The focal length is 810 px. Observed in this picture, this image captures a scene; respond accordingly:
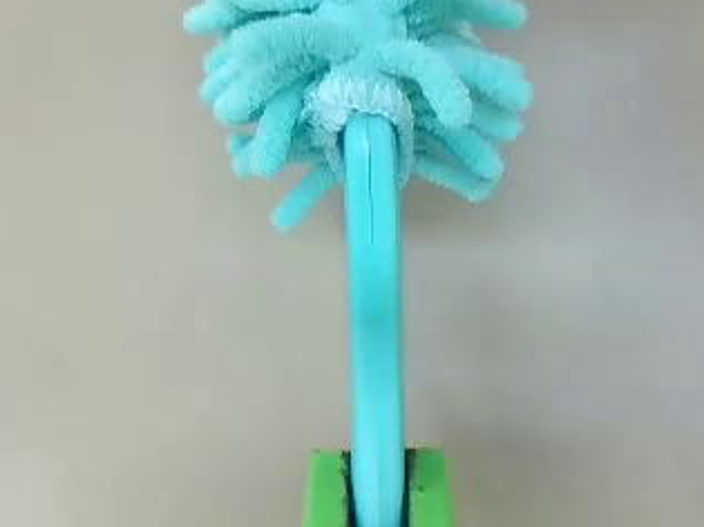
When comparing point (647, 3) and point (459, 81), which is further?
point (647, 3)

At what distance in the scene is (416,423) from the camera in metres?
0.310

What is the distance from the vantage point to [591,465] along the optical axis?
11.71 inches

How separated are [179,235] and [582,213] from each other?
163mm

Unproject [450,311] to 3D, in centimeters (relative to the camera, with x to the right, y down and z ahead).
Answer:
(3.8, 1.8, 31.0)

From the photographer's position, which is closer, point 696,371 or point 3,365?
point 696,371

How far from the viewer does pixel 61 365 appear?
0.338 meters

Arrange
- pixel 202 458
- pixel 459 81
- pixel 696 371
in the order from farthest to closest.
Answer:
pixel 202 458, pixel 696 371, pixel 459 81

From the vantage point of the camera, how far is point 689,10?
297 millimetres

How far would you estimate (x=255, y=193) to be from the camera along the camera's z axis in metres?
0.325

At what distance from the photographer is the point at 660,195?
29.7 cm

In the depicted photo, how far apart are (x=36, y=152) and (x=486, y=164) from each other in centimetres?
25.5

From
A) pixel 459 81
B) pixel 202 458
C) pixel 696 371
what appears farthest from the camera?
pixel 202 458

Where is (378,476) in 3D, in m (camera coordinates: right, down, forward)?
(0.004, 0.035, 0.129)

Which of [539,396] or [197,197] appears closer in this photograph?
[539,396]

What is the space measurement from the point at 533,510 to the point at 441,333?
7.9 centimetres

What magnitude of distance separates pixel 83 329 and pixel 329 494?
23.7 cm

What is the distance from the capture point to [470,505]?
0.305 meters

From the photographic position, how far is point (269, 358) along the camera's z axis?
1.055 ft

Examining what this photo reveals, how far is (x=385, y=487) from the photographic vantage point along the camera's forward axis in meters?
0.129

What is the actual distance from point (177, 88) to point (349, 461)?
0.775 feet

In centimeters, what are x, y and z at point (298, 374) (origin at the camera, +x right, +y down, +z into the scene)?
(-2.1, 4.4, 31.9)

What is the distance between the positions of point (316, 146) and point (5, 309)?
9.83 inches
